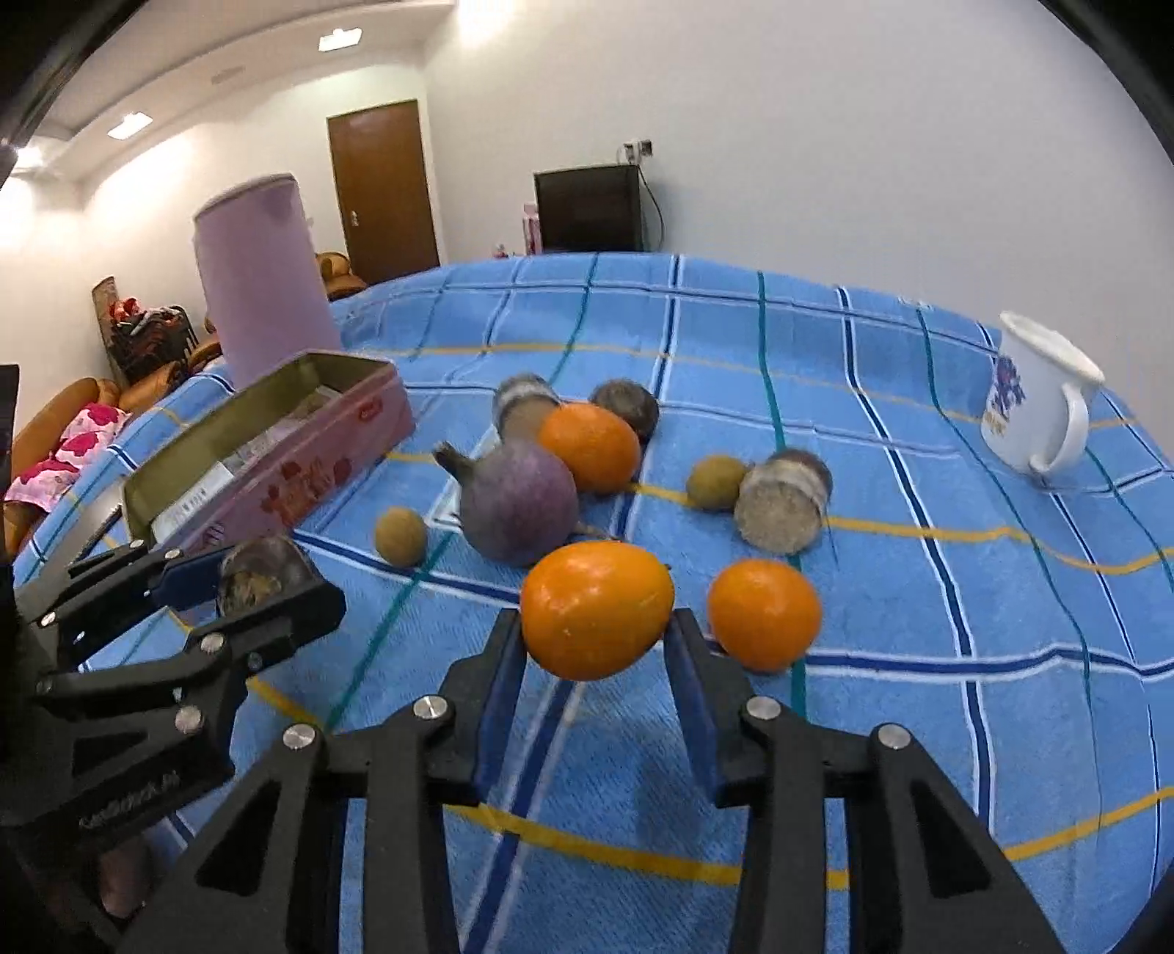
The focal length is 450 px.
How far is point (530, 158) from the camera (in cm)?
201.4
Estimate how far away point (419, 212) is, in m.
3.421
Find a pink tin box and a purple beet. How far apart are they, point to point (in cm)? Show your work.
Pink tin box: at (254, 465), depth ~ 18.3 cm
Purple beet: at (519, 501), depth ~ 16.0 cm
Gap in the image plane ~ 14.8 cm
Depth gap = 18.3 - 16.0 = 2.3 cm
Distance = sqrt(gap in the image plane**2 + depth gap**2) = sqrt(14.8**2 + 2.3**2) = 15.0 cm
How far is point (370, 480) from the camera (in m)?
0.240
